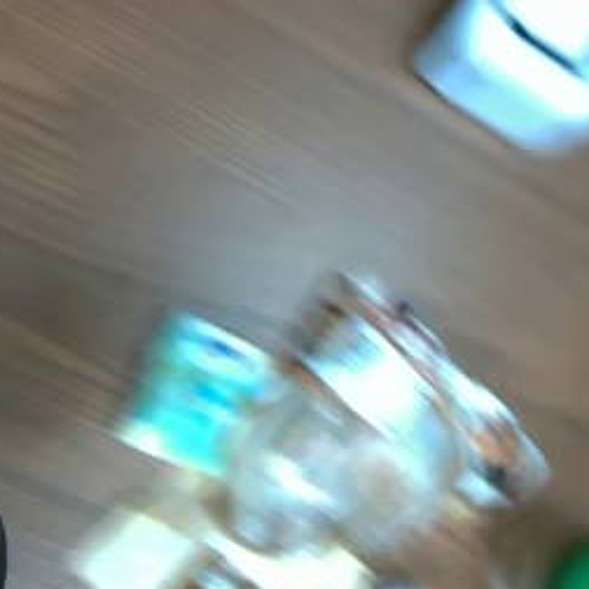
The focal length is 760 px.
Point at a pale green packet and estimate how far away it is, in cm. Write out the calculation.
Location: (204, 375)
Opposite edges: (166, 458), (223, 330)
Size in pixels = √((223 - 166)² + (458 - 330)²) = 140 px
Real size ≈ 7.2 cm
Distance from the camera = focal length × real size / size in pixels = 760 × 7.2 / 140 = 39.1 cm
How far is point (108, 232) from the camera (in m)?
0.412
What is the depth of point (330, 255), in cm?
44.2
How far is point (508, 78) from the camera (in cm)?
41.3
